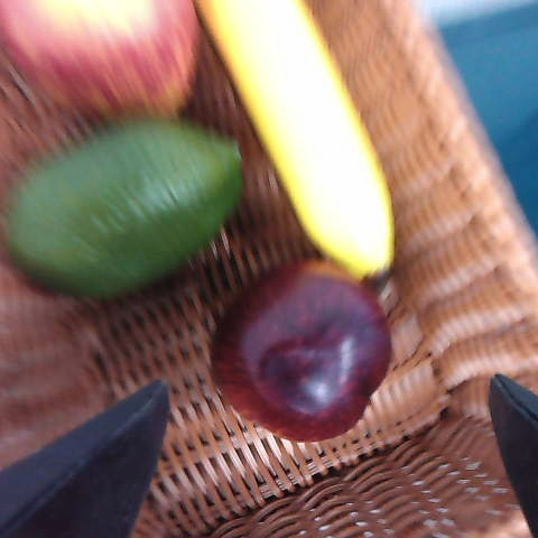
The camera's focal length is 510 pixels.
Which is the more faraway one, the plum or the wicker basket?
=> The wicker basket
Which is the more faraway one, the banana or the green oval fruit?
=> The banana
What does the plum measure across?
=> 5.8cm
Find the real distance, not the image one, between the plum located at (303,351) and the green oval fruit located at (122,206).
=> 7.5cm
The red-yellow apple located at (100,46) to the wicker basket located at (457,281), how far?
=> 15.2cm
